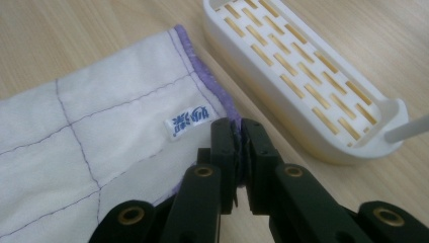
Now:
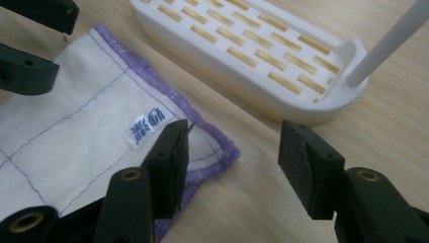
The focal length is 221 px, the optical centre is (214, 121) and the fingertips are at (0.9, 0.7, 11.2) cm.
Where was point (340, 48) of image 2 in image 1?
[382, 103]
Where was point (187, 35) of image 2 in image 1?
[248, 52]
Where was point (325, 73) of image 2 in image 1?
[363, 121]
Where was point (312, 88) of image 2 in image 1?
[348, 132]
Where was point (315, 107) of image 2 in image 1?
[351, 151]
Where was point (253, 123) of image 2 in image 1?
[286, 148]
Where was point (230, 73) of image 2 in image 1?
[280, 98]
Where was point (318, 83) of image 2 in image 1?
[355, 129]
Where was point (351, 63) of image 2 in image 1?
[392, 121]
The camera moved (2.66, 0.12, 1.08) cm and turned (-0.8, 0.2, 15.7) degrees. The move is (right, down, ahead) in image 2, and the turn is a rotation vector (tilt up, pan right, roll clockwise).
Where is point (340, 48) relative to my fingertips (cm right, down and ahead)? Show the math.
Match in image 1: (382, 103)
Lens distortion: small
With the camera's turn undone = (382, 103) rotated by (0.8, -0.2, -15.7) degrees = (370, 55)
Shift in x = 370 − 340 = 30 px
Pixels from centre = 370 − 214 = 156 px
Depth = (focal length × move right − pixels from centre × move ahead) ÷ shift = (221 × 2.66 − 156 × 1.08) ÷ 30 = (587.86 − 168.48) ÷ 30 = 419.38 ÷ 30 = 14.0 cm
Right of the camera = (x − centre x) × depth ÷ focal length = (340 − 214) × 14.0 ÷ 221 = 8.0 cm
Down from the camera = (y − centre y) × depth ÷ focal length = (48 − 121) × 14.0 ÷ 221 = -4.6 cm
From the fingertips = (right, down, depth) − fingertips = (8.0, -4.6, 14.0) − (0.9, 0.7, 11.2) = (7.1, -5.3, 2.8) cm
Between the fingers? no
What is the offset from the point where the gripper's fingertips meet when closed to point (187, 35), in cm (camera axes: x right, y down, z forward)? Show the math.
Match in image 1: (248, 52)
Lens distortion: small
With the camera's turn undone = (248, 52) rotated by (0.8, -0.2, -15.7) degrees = (227, 42)
Shift in x = 227 − 187 = 40 px
Pixels from centre = 227 − 214 = 13 px
Depth = (focal length × move right − pixels from centre × move ahead) ÷ shift = (221 × 2.66 − 13 × 1.08) ÷ 40 = (587.86 − 14.04) ÷ 40 = 573.82 ÷ 40 = 14.3 cm
Right of the camera = (x − centre x) × depth ÷ focal length = (187 − 214) × 14.3 ÷ 221 = -1.7 cm
Down from the camera = (y − centre y) × depth ÷ focal length = (35 − 121) × 14.3 ÷ 221 = -5.6 cm
From the fingertips = (right, down, depth) − fingertips = (-1.7, -5.6, 14.3) − (0.9, 0.7, 11.2) = (-2.6, -6.3, 3.1) cm
Between the fingers? no
